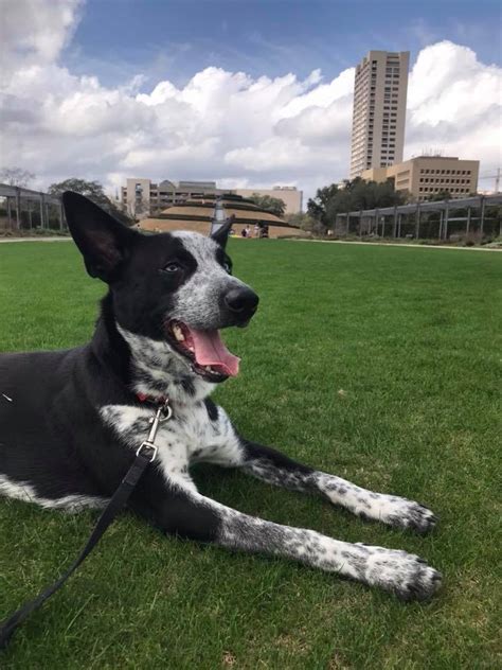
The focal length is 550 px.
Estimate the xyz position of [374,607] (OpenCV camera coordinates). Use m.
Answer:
(0.56, 1.23, 2.46)

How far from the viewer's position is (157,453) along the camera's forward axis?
3004 millimetres

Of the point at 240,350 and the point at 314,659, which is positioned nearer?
the point at 314,659

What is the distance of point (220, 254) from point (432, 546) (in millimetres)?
2124

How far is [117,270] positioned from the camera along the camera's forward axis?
330cm

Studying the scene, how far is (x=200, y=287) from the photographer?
319cm

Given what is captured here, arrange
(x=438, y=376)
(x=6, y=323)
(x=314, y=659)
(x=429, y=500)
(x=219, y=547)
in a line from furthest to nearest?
(x=6, y=323), (x=438, y=376), (x=429, y=500), (x=219, y=547), (x=314, y=659)

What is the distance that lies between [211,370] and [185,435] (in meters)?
0.48

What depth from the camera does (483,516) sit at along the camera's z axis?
10.6 feet

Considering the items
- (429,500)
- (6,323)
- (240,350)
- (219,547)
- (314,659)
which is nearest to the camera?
(314,659)

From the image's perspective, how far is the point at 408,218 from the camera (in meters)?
78.8

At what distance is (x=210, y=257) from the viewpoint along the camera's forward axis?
343 cm

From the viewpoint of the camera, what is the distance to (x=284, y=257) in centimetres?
2869

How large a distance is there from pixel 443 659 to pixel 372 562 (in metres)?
0.55

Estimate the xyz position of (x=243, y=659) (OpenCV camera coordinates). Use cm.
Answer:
(-3, 130, 218)

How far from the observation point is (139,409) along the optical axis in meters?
3.19

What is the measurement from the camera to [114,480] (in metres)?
3.17

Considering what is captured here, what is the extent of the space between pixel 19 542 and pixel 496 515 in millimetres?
2732

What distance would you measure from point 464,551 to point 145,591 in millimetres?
1656

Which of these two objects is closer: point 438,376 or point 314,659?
point 314,659

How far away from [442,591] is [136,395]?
1.91m

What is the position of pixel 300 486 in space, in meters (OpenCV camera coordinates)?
(0.32, 0.97, 3.50)
